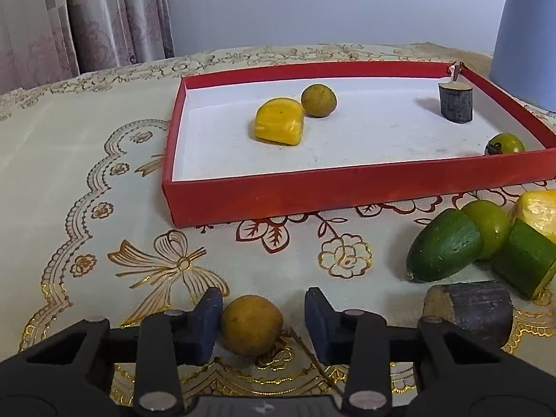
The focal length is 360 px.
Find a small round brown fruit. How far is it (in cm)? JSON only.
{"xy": [251, 325], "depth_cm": 14.2}
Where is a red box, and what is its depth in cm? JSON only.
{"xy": [358, 189], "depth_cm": 21.0}
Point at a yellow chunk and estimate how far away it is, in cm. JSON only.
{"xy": [280, 121], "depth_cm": 26.9}
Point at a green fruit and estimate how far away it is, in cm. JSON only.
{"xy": [504, 144], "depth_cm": 22.1}
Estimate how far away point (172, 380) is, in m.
0.068
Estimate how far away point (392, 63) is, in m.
0.350
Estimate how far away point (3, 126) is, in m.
0.371
